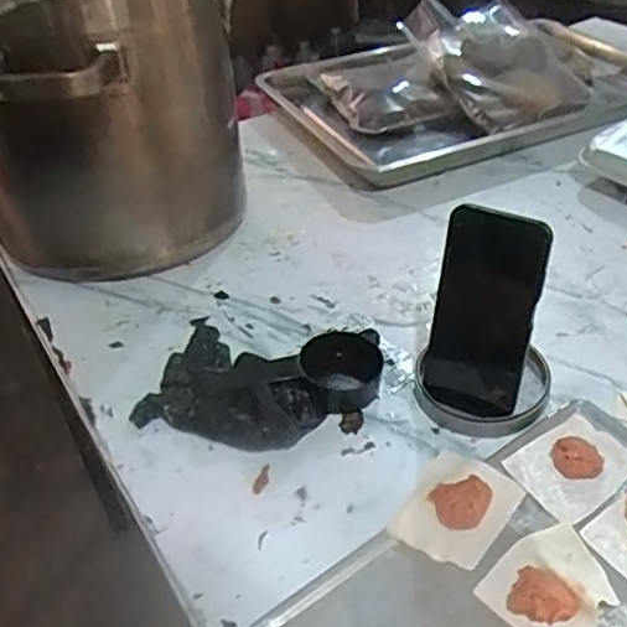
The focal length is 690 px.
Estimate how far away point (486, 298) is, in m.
0.551
